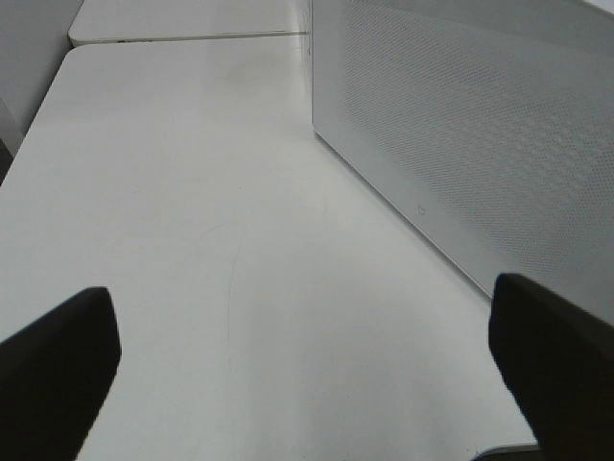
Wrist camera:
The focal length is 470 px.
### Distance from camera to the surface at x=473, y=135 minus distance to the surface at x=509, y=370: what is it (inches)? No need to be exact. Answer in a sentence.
Depth difference is 9 inches.

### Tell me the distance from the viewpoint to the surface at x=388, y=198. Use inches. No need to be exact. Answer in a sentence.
The depth is 18 inches.

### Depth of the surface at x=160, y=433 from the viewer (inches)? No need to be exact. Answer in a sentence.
Its depth is about 13 inches.

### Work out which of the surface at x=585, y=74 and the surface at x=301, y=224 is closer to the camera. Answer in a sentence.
The surface at x=585, y=74 is nearer.

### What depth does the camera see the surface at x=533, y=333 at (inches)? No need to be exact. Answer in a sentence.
The surface at x=533, y=333 sits about 4 inches away.

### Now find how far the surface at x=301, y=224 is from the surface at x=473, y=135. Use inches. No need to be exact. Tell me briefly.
Straight line: 7 inches.

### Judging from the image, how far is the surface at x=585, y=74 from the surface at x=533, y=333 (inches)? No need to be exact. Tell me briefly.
Just about 8 inches.

